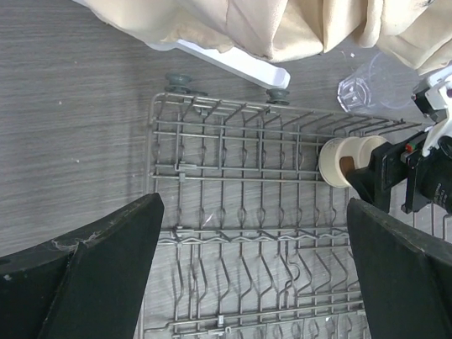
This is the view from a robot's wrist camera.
If you stood in front of the camera looking at it, would the beige cloth @ (429, 12) be on your left? yes
When laying out callouts, which side of the tan-brown opaque cup @ (344, 155), left or right, is nearer the gripper? left
Coming at the tan-brown opaque cup @ (344, 155) from the side opposite the gripper: is that from the left or right in the image? right
